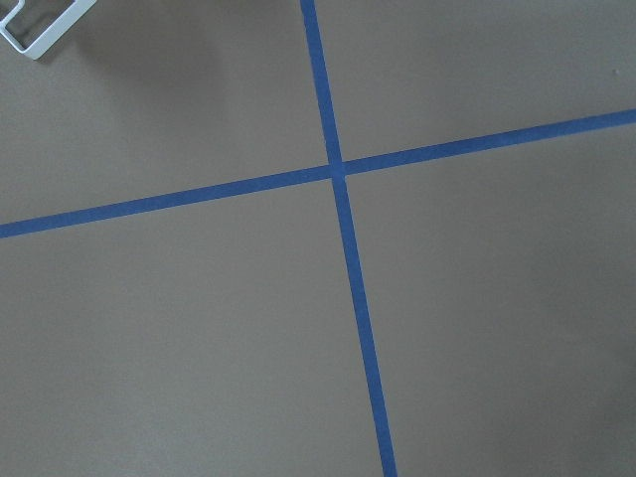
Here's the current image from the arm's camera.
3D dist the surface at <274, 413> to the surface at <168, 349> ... 0.094 m
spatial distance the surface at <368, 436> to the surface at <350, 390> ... 0.038 m
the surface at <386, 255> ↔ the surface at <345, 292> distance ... 0.040 m
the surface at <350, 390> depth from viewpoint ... 0.346 m
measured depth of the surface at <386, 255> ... 0.339 m
